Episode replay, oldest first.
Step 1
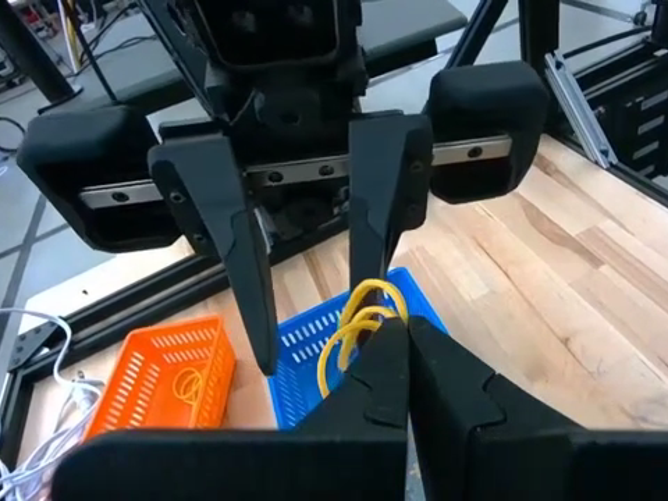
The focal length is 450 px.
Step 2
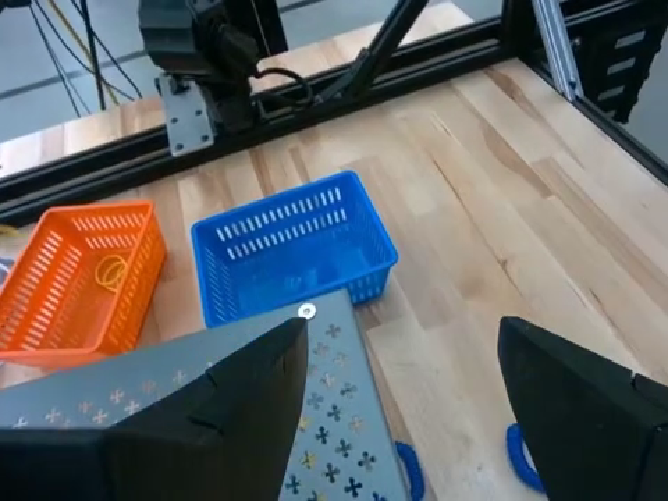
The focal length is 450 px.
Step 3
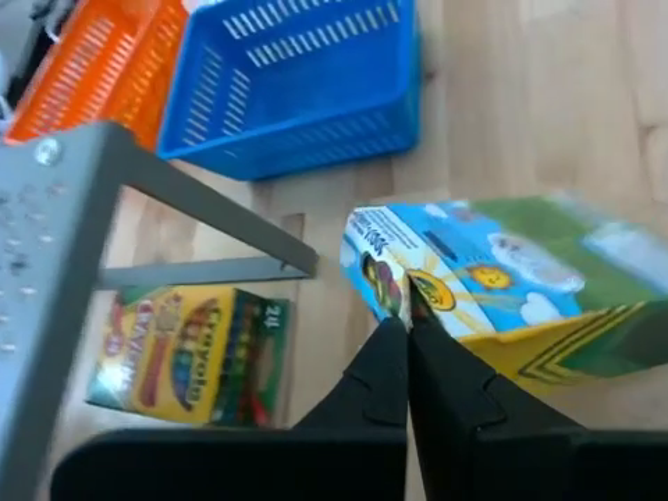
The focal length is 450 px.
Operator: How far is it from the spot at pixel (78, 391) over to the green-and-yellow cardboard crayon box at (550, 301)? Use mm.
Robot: 318mm.
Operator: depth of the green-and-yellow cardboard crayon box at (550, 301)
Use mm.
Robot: 108mm.
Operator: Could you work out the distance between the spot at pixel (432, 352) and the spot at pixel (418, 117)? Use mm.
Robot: 189mm.
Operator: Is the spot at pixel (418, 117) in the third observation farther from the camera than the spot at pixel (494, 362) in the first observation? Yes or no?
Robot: No.
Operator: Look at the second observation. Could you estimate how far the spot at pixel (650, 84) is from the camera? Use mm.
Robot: 1710mm.
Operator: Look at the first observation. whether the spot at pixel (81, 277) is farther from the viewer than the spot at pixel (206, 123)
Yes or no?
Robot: Yes.
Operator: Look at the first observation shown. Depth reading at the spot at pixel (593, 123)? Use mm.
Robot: 516mm.
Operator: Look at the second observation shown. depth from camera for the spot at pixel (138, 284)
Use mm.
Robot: 404mm.
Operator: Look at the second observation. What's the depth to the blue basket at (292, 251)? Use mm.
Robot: 432mm.
